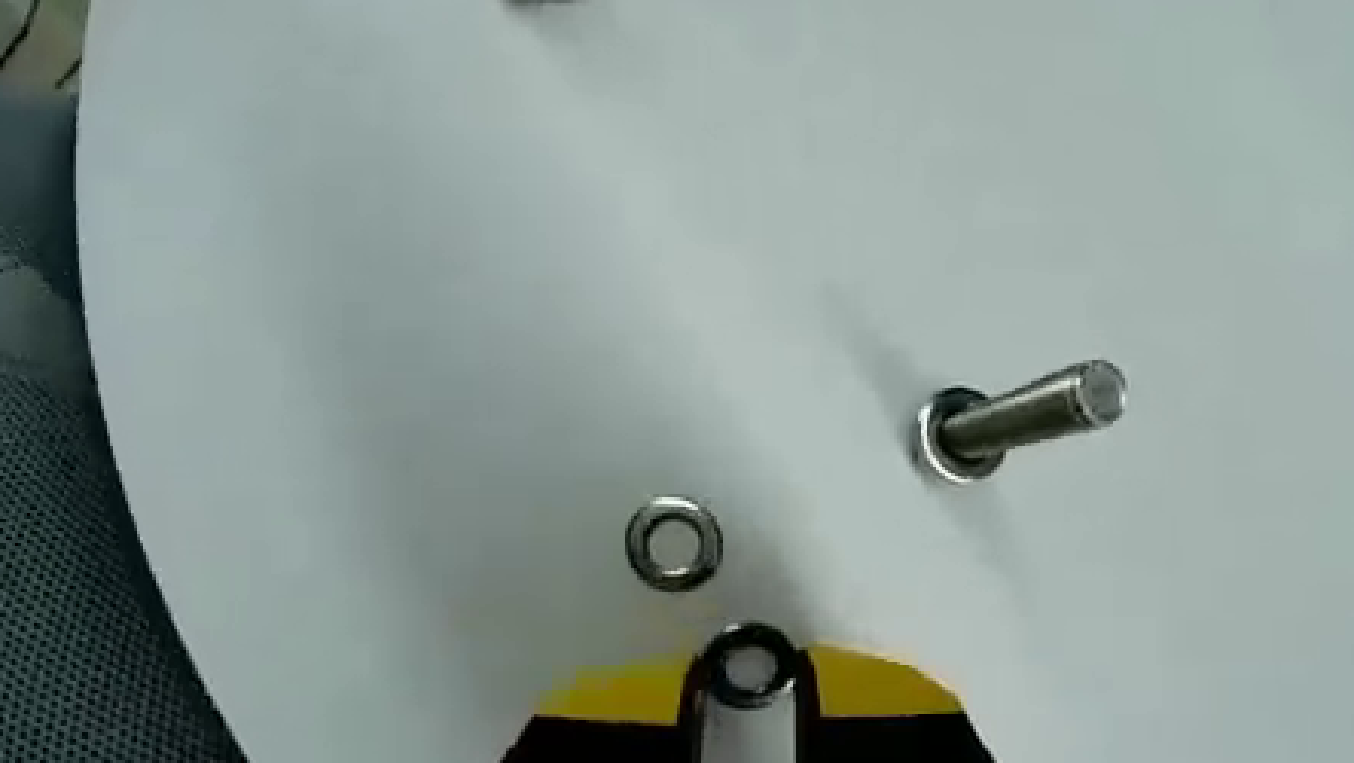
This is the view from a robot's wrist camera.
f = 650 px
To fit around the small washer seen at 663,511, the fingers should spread 2 cm.
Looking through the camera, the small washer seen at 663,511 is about 13 cm away.
